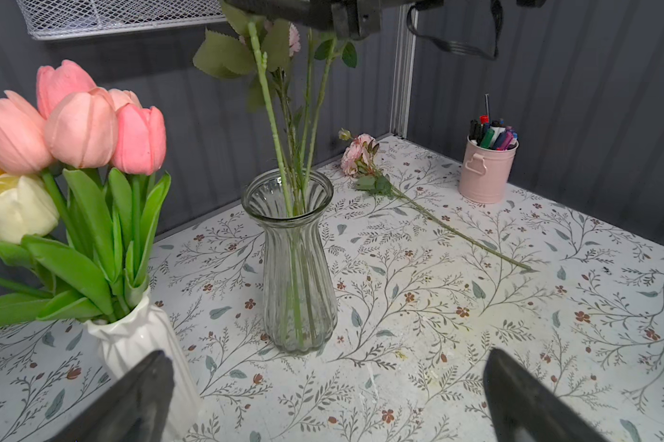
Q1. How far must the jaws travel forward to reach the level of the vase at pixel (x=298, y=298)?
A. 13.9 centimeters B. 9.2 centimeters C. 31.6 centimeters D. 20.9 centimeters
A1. D.

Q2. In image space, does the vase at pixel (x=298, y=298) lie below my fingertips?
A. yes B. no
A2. B.

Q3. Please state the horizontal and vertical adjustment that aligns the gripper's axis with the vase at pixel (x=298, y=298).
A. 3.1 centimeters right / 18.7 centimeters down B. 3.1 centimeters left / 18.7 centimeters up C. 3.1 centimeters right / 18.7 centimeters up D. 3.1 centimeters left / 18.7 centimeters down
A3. D.

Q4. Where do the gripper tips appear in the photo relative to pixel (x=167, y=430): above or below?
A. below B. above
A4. B.

